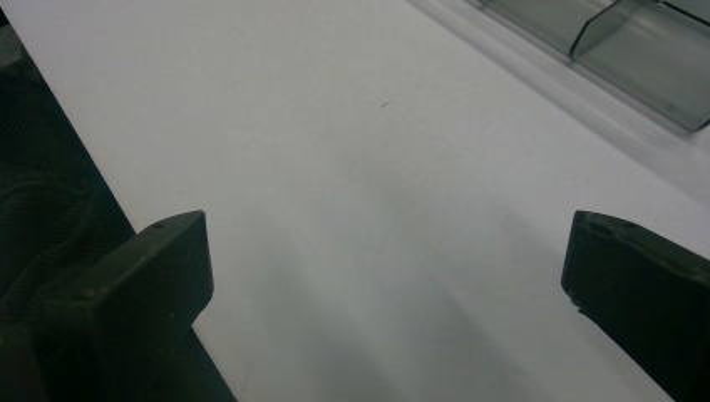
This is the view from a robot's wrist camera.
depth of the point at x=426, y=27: 0.20 m.
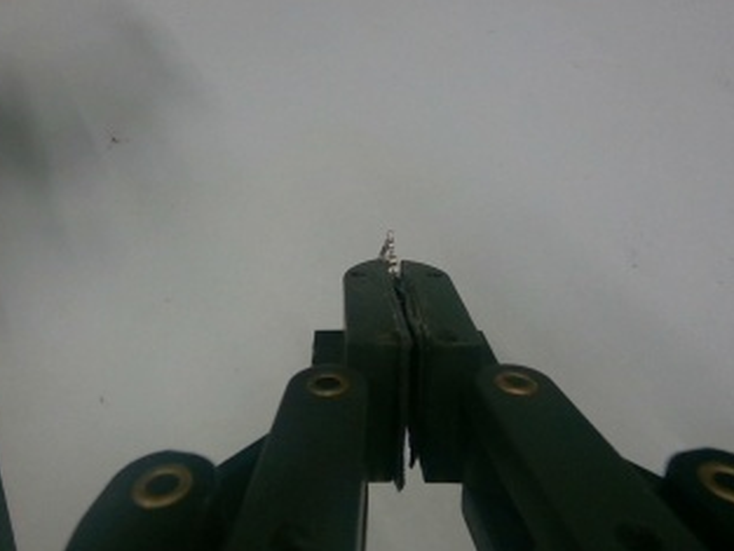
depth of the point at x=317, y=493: 0.05 m.
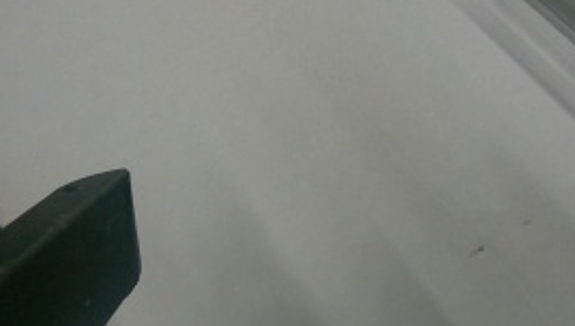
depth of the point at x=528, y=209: 0.15 m.
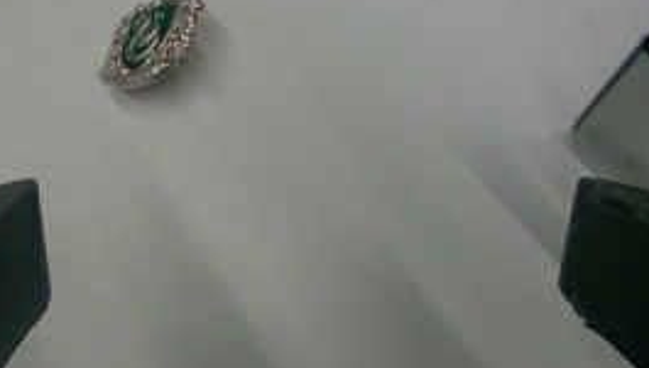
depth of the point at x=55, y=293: 0.13 m.
